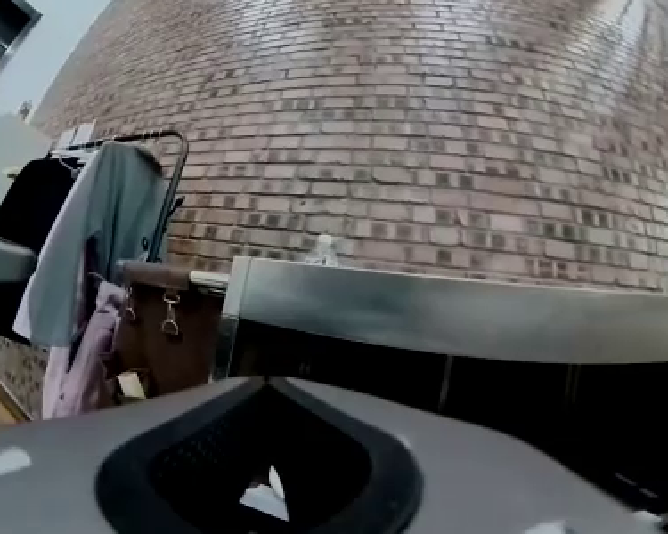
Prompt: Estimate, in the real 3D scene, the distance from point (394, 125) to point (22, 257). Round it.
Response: The distance is about 101cm.

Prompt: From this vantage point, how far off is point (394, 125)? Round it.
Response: 88cm from the camera.

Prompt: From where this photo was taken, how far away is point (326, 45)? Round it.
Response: Roughly 99cm.

